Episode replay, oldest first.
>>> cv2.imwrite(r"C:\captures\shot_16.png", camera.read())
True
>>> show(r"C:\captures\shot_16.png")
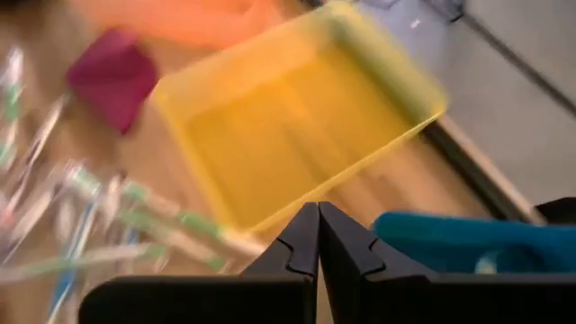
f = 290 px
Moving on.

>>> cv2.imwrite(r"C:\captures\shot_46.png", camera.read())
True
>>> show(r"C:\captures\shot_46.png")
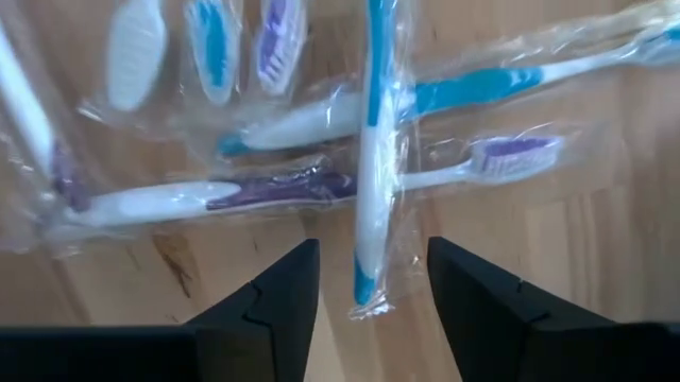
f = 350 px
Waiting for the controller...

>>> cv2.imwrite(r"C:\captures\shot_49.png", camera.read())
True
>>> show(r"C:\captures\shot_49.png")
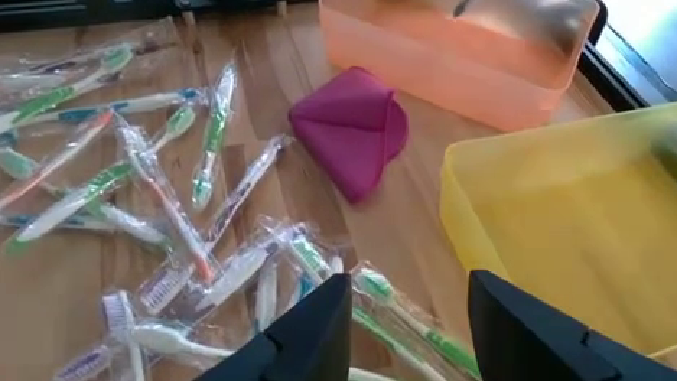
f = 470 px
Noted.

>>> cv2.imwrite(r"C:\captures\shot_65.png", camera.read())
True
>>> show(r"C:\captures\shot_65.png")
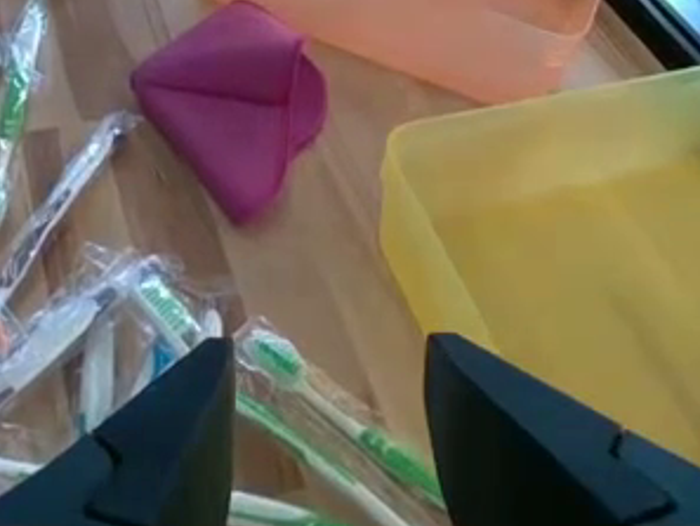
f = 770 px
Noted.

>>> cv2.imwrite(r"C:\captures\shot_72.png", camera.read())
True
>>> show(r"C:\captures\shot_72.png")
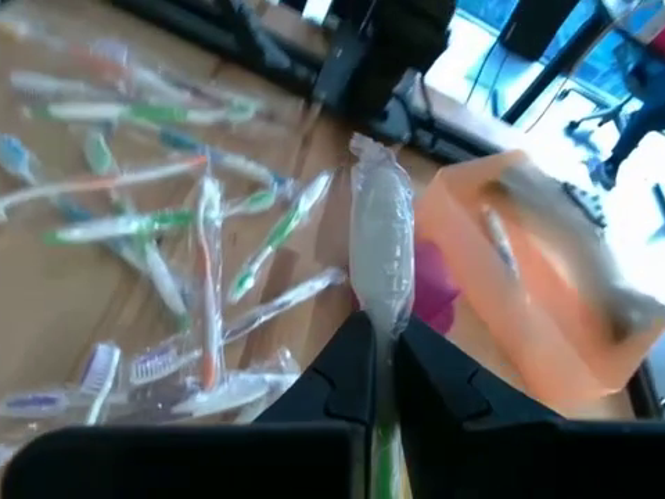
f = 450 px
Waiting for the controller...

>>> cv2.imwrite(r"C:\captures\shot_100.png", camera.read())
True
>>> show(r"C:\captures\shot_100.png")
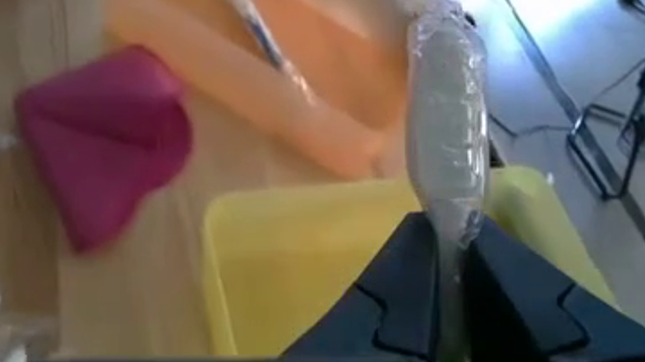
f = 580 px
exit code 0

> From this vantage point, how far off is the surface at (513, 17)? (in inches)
94.0 inches.
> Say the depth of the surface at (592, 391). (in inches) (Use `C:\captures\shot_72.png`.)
14.5 inches or so.
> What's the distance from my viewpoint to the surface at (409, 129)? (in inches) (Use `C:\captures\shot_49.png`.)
Depth: 17.7 inches.
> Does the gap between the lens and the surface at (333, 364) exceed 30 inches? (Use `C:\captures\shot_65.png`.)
no
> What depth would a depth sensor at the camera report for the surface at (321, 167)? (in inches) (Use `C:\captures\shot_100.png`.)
I'd say 17.7 inches.
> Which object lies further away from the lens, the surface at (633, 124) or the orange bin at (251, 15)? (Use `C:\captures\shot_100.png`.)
The surface at (633, 124), I'd say.
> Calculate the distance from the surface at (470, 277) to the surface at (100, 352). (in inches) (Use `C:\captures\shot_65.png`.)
I get 7.2 inches.
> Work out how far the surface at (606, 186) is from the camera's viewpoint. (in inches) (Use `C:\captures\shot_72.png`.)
Close to 112.5 inches.
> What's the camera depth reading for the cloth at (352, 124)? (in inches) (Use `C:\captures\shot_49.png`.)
Depth: 17.1 inches.
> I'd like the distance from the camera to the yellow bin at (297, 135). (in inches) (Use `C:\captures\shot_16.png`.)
Roughly 13.5 inches.
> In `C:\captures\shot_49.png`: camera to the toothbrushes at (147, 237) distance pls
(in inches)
I'd say 13.9 inches.
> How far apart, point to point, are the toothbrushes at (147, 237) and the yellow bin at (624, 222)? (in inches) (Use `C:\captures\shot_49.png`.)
Approximately 15.2 inches.
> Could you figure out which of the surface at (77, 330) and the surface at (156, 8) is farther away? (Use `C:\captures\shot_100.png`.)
The surface at (156, 8) is the more distant one.
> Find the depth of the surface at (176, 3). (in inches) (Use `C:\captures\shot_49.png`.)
Roughly 21.1 inches from the viewpoint.
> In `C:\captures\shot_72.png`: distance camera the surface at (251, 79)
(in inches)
Maybe 20.0 inches.
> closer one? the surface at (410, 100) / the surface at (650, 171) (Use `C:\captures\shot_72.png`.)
The surface at (410, 100) is closest.
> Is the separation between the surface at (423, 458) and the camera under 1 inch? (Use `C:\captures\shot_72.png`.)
no
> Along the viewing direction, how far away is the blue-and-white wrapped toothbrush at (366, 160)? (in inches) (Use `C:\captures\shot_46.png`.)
Maybe 4.0 inches.
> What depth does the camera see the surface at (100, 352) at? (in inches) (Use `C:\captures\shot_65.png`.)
The depth is 12.7 inches.
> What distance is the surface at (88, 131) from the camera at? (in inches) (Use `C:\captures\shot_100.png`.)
Looks like 15.7 inches.
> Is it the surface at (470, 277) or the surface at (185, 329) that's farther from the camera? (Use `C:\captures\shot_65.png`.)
The surface at (470, 277), it's more distant.
